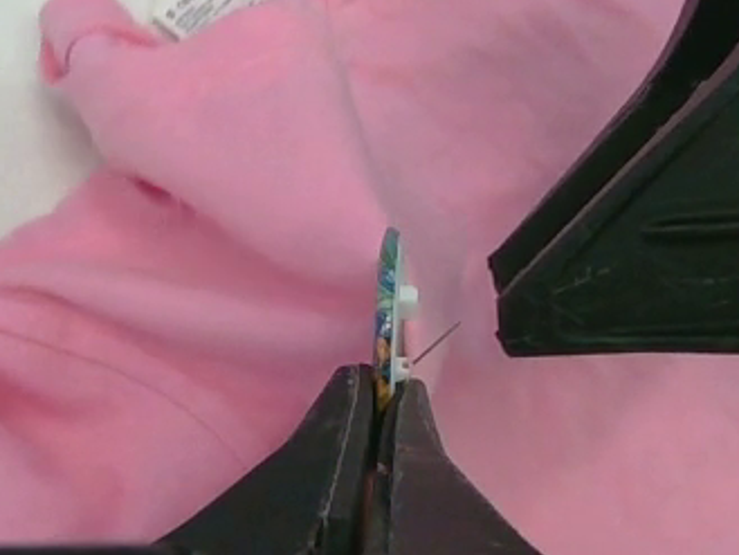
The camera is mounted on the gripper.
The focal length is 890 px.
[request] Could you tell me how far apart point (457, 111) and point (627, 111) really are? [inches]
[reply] 4.8
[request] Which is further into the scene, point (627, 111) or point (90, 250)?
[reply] point (90, 250)
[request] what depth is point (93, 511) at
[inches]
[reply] 9.5
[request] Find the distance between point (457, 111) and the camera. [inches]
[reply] 13.5
